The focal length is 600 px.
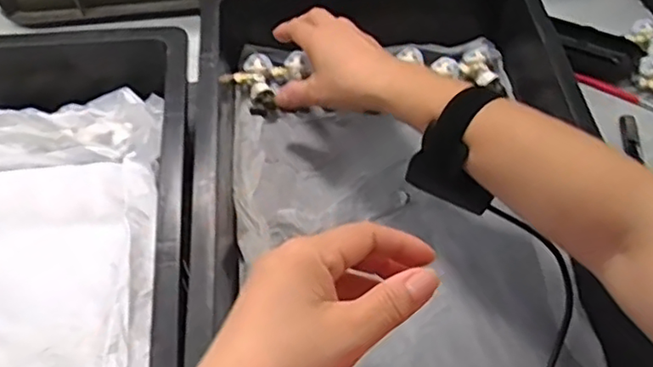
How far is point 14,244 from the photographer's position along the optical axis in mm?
452

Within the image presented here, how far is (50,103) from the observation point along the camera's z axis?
548 millimetres

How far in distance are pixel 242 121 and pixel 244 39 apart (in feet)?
0.26

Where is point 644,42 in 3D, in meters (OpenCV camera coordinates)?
(0.319, -0.139, 0.585)

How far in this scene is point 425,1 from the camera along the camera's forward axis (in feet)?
1.98

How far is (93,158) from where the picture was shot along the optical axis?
50.7 centimetres

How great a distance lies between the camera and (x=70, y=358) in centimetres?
38.9

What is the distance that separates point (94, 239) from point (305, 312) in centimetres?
26.7

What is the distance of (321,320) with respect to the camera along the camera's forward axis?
0.24 m

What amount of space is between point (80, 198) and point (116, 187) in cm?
2.8

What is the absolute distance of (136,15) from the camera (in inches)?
25.69

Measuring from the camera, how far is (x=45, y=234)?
18.02 inches

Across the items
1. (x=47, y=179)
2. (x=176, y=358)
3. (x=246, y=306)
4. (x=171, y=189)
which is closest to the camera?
(x=246, y=306)

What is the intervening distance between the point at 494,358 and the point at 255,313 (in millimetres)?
257

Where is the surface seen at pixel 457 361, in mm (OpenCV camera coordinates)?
(98, 132, 432)

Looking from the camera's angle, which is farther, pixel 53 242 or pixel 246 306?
pixel 53 242

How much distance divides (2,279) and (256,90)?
0.857ft

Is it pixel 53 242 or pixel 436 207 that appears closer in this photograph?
pixel 53 242

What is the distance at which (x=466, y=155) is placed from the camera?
1.355 ft

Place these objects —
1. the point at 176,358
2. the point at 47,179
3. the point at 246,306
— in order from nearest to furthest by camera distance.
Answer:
the point at 246,306 → the point at 176,358 → the point at 47,179

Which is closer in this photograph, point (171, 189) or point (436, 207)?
point (171, 189)

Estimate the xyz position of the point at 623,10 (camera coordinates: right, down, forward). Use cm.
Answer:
(31.3, -18.1, 61.9)

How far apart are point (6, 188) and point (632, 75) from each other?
0.57m
